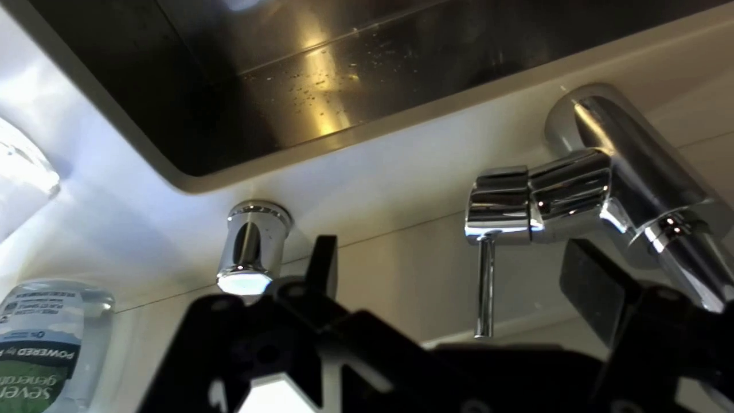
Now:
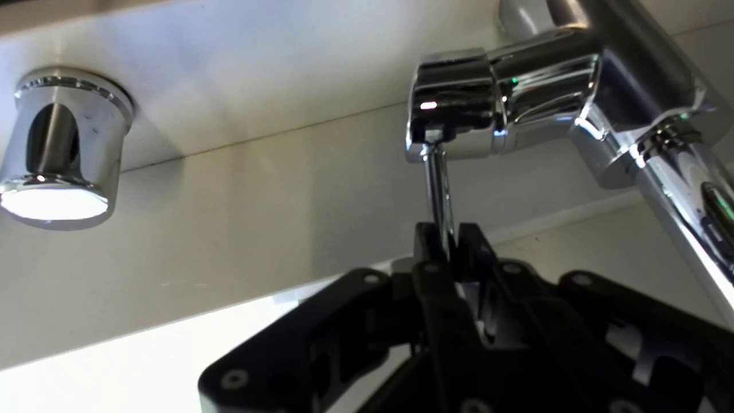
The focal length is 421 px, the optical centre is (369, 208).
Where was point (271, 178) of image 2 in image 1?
[379, 267]
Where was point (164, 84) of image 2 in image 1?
[310, 205]
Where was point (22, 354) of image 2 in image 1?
hidden
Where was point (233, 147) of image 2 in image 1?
[353, 245]
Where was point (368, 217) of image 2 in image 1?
[452, 296]
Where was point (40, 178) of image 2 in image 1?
[240, 267]
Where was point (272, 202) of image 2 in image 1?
[380, 285]
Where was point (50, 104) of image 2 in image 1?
[246, 223]
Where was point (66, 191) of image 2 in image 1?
[252, 275]
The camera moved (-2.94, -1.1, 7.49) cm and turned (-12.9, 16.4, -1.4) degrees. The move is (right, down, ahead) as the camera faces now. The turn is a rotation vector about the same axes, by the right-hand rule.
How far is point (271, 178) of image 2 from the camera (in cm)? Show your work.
Match in image 1: (379, 267)
Lens distortion: small
Corrected for the turn = (379, 267) rotated by (12.9, -16.4, 1.4) degrees = (255, 170)
Parallax in x = 255 - 271 = -16 px
Pixels from centre = 255 - 369 = -114 px
Depth = (focal length × move right - pixels from centre × move ahead) / parallax = (421 × (-2.94) - (-114) × 7.49) / (-16) = (-1237.74 - (-853.86)) / (-16) = -383.88 / (-16) = 24.0 cm
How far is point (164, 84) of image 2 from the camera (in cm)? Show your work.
Match in image 1: (310, 205)
Lens distortion: small
Corrected for the turn = (310, 205) rotated by (12.9, -16.4, 1.4) degrees = (175, 100)
Parallax in y = 100 - 84 = 16 px
Pixels from centre = 100 - 208 = -108 px
Depth = (focal length × move down - pixels from centre × move ahead) / parallax = (421 × (-1.1) - (-108) × 7.49) / 16 = (-463.1 - (-808.92)) / 16 = 345.82 / 16 = 21.6 cm
